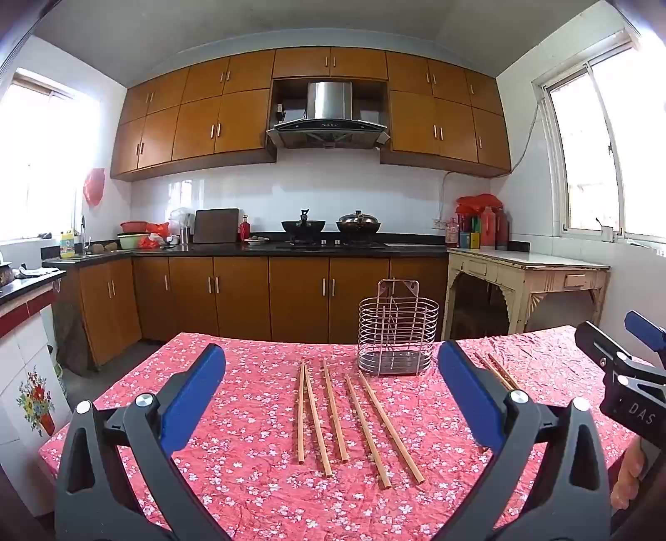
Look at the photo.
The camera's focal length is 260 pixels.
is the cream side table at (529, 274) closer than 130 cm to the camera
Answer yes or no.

yes

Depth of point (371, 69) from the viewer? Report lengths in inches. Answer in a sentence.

The estimated depth of point (371, 69) from the camera is 59.5 in.

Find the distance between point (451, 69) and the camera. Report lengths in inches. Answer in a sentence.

Point (451, 69) has a depth from the camera of 59.3 in.

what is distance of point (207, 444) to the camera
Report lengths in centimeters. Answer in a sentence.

The camera sees point (207, 444) at a depth of 23.8 cm.

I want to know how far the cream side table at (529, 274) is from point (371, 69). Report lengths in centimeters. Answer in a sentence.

Taking depth into account, the cream side table at (529, 274) and point (371, 69) are 178.3 cm apart.

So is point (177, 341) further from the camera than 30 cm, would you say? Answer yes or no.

yes

